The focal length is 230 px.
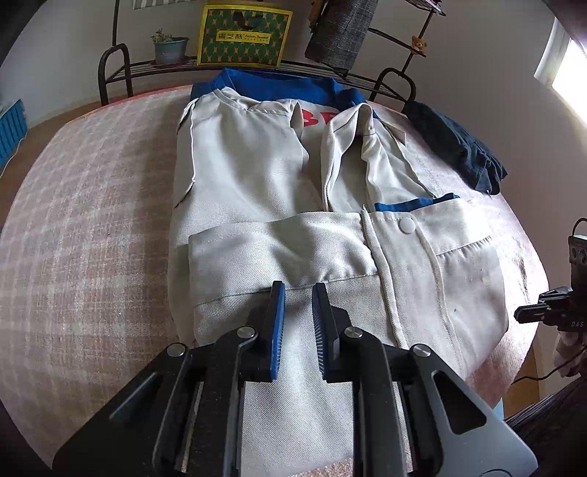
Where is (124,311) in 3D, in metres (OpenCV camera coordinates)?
(-0.131, 0.061, 0.129)

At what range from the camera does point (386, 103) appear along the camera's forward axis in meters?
1.184

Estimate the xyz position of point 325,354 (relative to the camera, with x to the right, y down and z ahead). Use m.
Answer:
(0.011, 0.044, 0.072)

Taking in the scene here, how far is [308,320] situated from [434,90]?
1.692m

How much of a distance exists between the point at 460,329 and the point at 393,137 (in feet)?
0.878

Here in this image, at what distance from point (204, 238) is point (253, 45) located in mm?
876

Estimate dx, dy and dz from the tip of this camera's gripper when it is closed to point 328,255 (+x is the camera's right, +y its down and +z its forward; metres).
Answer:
(0.021, -0.021, 0.007)

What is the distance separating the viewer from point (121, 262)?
0.487 feet

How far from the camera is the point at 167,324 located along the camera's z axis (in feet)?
0.442

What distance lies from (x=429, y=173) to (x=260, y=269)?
347 mm

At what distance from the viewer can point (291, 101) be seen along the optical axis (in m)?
0.224

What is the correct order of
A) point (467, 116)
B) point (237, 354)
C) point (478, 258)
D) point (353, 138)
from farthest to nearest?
point (467, 116)
point (353, 138)
point (478, 258)
point (237, 354)

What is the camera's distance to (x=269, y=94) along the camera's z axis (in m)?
0.340

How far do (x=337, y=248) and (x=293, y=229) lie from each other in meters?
0.031

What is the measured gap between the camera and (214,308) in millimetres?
115

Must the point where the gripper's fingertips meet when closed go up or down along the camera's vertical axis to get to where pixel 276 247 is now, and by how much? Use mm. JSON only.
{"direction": "up", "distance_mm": 26}

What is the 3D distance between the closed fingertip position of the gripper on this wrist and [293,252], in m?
0.025

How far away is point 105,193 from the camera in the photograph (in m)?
0.181

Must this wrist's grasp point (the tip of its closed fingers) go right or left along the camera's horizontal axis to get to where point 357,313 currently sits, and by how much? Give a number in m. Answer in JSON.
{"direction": "right", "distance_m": 0.038}

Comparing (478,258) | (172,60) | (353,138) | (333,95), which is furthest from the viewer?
(172,60)

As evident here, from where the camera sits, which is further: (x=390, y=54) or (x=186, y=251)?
(x=390, y=54)

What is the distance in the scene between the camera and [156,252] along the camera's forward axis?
0.531ft

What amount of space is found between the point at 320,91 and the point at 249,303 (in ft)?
1.388

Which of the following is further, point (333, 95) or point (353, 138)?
point (333, 95)

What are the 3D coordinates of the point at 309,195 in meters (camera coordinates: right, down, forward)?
(0.013, -0.032, 0.198)

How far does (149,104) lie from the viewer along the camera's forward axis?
29.7cm

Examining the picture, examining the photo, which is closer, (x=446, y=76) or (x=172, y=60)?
(x=172, y=60)
